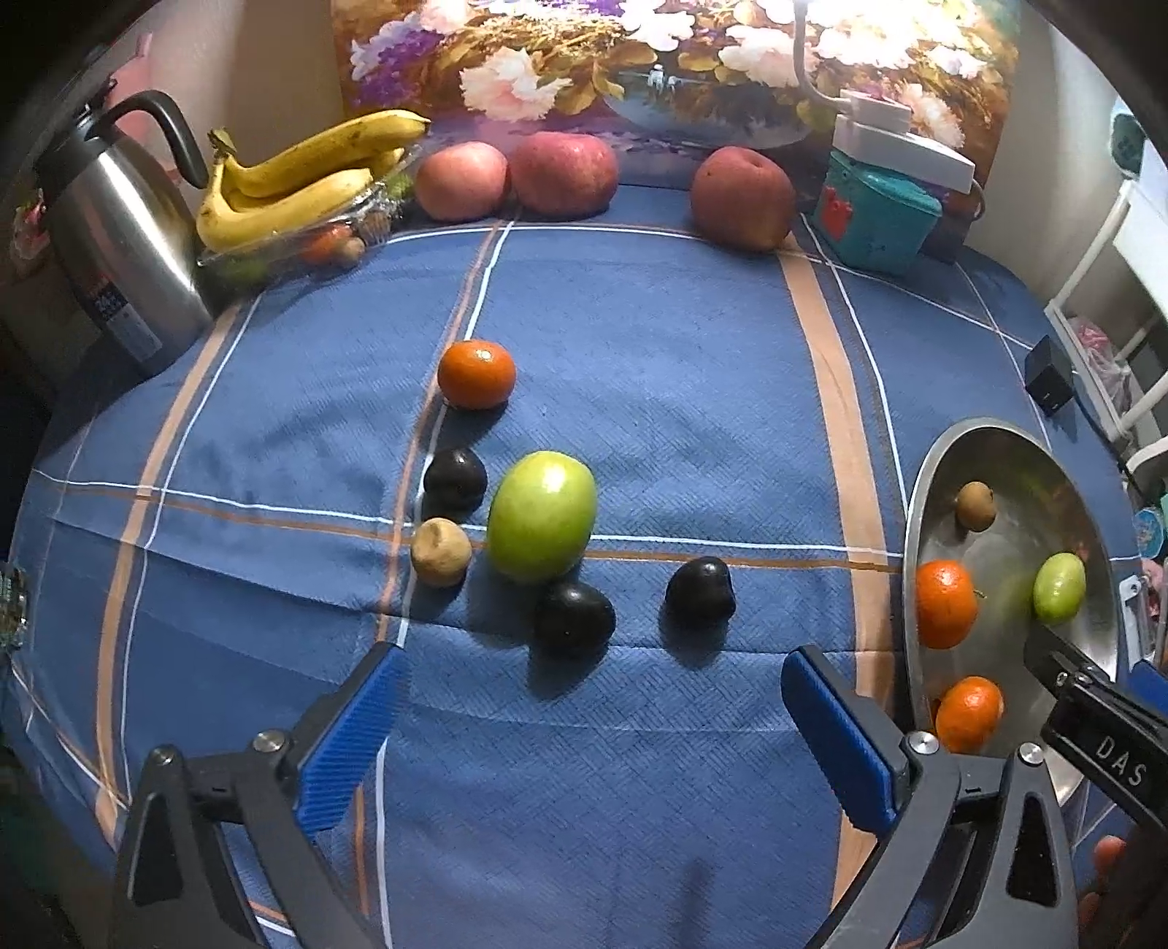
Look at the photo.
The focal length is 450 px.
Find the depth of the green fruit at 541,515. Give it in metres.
0.153m.
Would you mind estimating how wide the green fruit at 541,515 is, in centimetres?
3.7cm.
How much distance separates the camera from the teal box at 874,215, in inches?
8.8in.
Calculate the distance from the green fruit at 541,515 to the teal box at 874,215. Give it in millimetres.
318mm.
